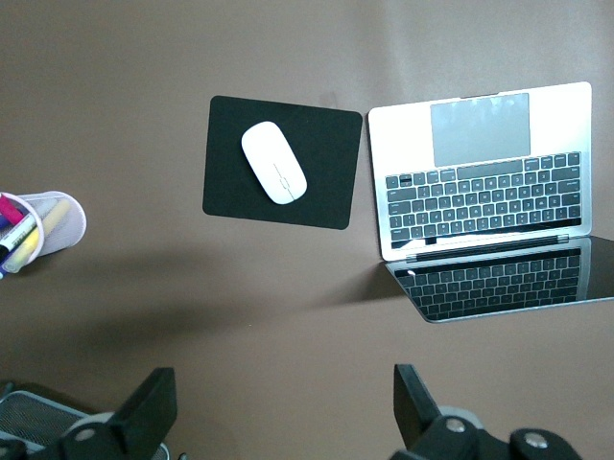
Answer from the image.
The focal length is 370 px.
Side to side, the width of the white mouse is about 5.7 centimeters.
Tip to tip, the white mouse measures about 11.0 centimeters.
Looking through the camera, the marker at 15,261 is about 40.3 centimeters away.
